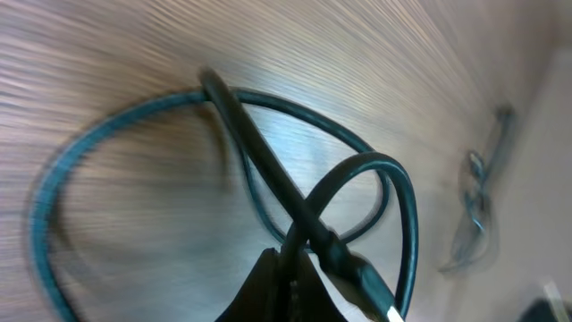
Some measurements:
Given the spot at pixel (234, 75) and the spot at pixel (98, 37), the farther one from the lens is the spot at pixel (234, 75).
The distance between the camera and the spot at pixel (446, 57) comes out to 28 cm.
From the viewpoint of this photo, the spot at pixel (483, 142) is 48 cm away.
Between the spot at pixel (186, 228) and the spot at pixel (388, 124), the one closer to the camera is the spot at pixel (186, 228).
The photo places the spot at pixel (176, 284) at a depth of 15 cm.
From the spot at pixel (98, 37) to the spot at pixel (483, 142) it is 54 cm.
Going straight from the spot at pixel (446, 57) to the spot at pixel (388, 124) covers 11 cm.
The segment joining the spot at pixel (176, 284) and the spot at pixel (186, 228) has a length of 3 cm.
